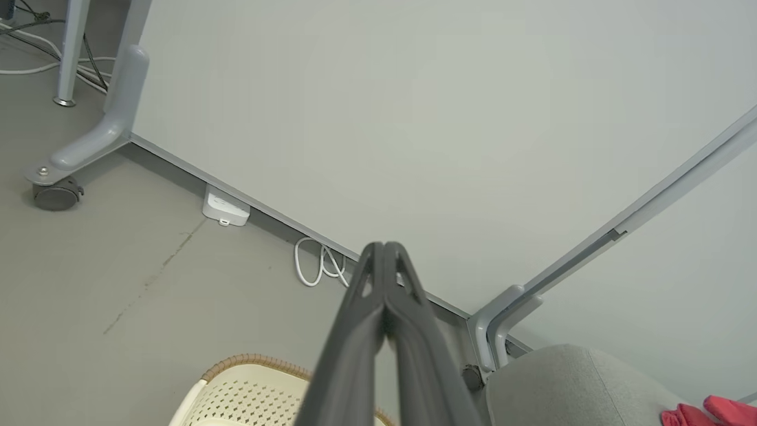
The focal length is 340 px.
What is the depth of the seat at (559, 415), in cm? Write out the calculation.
Physical span: about 28.0 cm
Edges: (489, 415), (660, 415)
Span in pixels = 660 - 489 = 171 px
Depth = focal length * physical span / span in pixels = 340 * 28.0 / 171 = 55.7 cm
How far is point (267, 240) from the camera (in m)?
0.788
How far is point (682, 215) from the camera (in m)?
0.747
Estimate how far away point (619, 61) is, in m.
0.567
